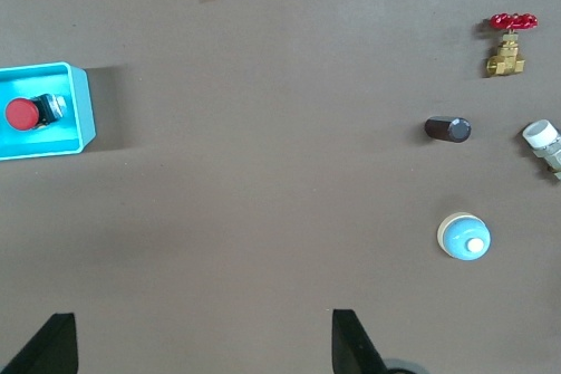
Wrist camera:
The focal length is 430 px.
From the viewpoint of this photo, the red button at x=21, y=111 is 505 mm away.
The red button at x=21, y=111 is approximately 38 mm in width.
